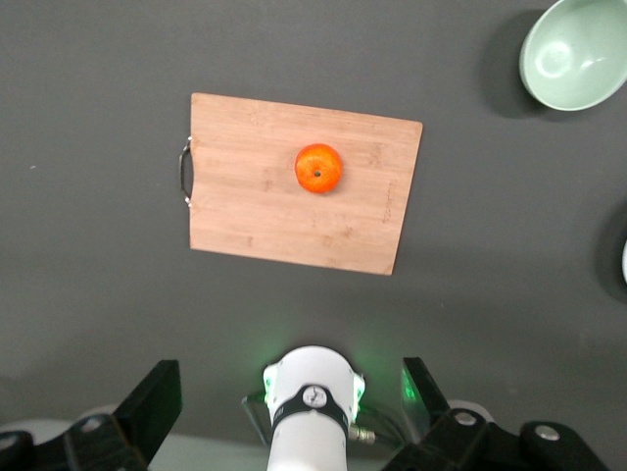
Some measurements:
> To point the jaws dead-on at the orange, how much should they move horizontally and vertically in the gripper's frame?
Right by 0.013 m, then up by 0.134 m
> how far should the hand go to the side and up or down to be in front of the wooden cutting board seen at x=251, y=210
Left by 0.091 m, then up by 0.070 m
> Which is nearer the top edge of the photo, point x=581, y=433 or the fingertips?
The fingertips
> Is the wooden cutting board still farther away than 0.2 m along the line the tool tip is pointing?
Yes
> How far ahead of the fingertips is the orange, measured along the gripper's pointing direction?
Approximately 0.354 m
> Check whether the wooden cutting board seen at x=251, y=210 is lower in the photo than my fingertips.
No
